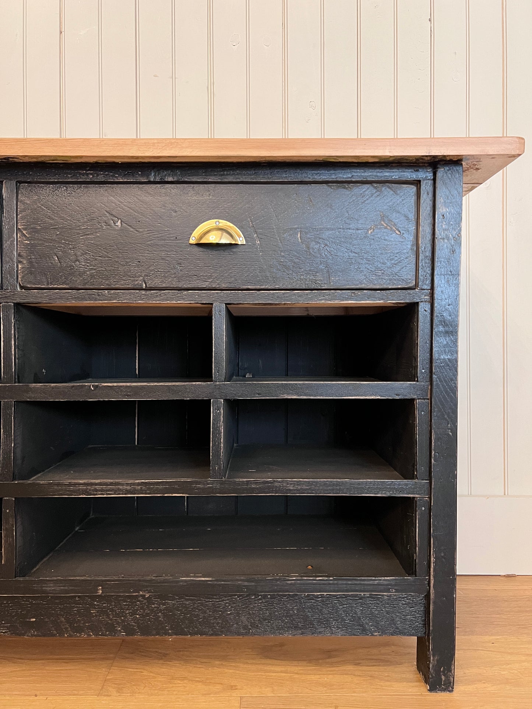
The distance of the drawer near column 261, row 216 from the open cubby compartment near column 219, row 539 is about fifty-eight centimetres.
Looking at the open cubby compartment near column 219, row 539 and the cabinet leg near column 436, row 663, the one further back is the open cubby compartment.
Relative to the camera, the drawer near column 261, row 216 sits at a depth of seventy-nine centimetres.
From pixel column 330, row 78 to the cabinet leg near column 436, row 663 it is one hundred seventeen centimetres.
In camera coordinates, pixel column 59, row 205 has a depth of seventy-eight centimetres.
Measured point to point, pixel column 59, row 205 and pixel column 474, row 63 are ninety-seven centimetres apart.
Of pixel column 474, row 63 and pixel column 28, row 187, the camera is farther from pixel column 474, row 63.
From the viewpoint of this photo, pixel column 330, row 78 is one hundred seventeen centimetres away.
